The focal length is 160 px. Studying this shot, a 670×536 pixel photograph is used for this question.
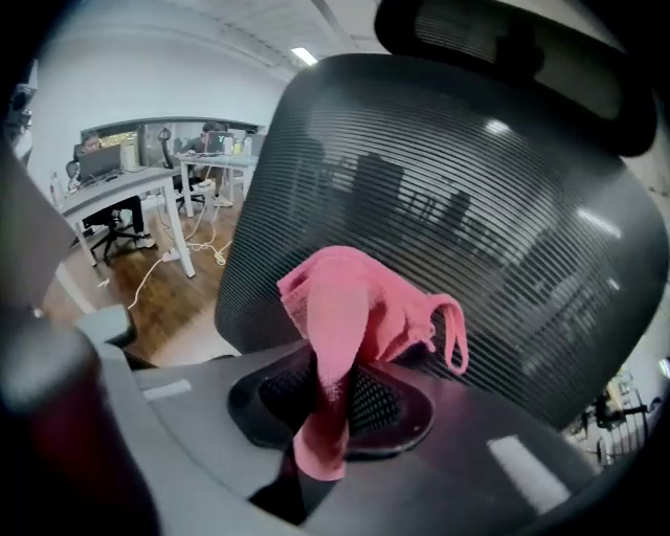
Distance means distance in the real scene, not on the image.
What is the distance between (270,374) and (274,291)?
9.6 centimetres

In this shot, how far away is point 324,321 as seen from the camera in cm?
8.4

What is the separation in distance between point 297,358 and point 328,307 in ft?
0.10

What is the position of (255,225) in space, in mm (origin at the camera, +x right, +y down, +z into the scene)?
(-84, -42, 152)

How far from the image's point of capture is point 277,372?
0.06 metres

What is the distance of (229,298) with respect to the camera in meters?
0.18

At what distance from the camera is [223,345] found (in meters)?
0.68

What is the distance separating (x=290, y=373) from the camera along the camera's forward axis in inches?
2.63

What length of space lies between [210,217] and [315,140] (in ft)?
7.00

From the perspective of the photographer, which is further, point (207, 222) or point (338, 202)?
point (207, 222)

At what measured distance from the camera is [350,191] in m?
0.11

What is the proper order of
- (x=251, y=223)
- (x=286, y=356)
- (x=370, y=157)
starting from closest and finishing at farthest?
1. (x=286, y=356)
2. (x=370, y=157)
3. (x=251, y=223)

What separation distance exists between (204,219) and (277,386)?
2194 millimetres

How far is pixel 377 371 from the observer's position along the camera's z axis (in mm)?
71

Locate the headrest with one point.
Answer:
(503, 42)

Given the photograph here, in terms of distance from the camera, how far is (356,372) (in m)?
0.08

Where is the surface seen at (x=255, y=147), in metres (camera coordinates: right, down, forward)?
(-0.721, -1.073, 1.132)

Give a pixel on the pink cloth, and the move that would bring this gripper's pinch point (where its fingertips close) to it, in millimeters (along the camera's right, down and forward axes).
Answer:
(356, 314), offset (18, -26, -23)

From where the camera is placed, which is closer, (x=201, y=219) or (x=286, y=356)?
(x=286, y=356)
